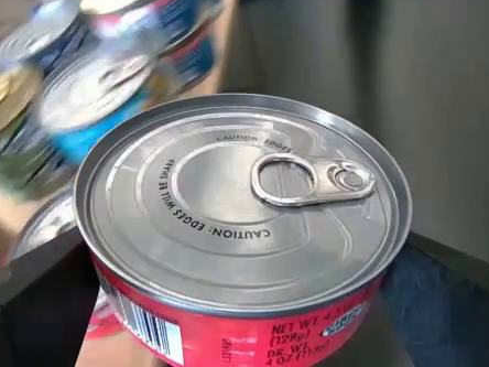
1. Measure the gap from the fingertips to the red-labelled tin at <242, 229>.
3 cm
